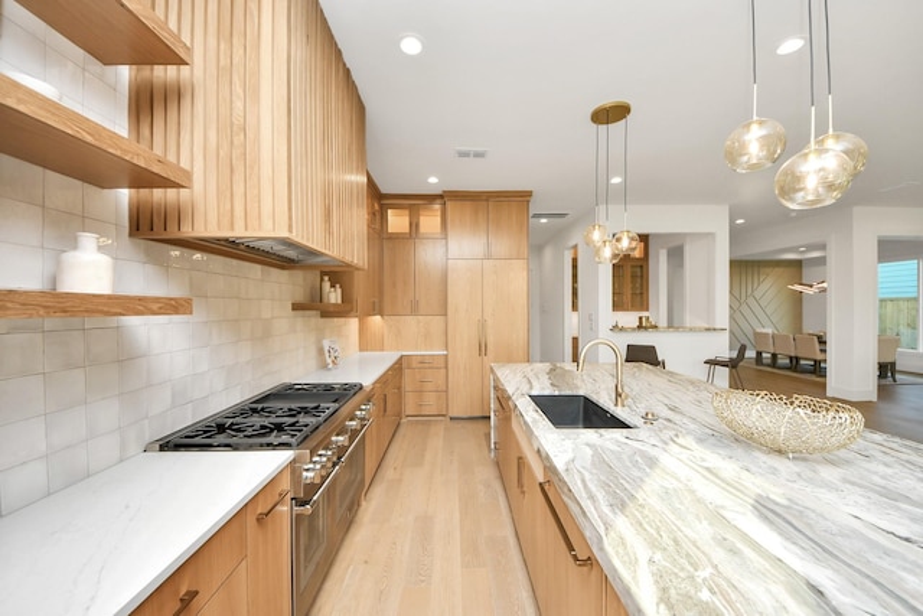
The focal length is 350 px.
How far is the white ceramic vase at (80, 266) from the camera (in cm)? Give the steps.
Edge pixels: (84, 231), (84, 293)
Actual size: about 16.8 cm
Apparent size = 293 - 231 = 62 px
Depth = focal length * actual size / apparent size = 350 * 16.8 / 62 = 94.8 cm
